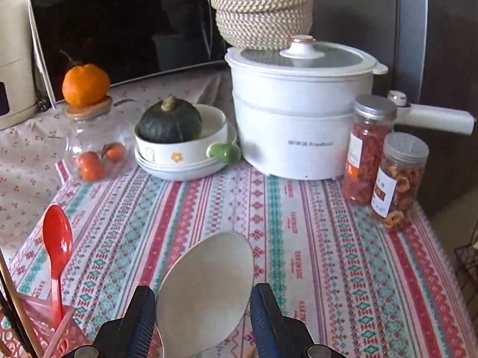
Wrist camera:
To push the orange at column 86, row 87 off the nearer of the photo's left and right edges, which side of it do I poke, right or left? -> right
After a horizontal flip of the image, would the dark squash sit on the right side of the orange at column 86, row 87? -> no
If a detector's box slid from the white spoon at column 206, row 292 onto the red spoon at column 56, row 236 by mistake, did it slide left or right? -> left
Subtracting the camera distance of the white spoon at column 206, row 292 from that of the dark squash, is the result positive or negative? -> positive
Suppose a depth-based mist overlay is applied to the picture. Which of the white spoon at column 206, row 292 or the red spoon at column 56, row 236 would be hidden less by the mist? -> the white spoon
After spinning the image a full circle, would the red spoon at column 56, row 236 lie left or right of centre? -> left
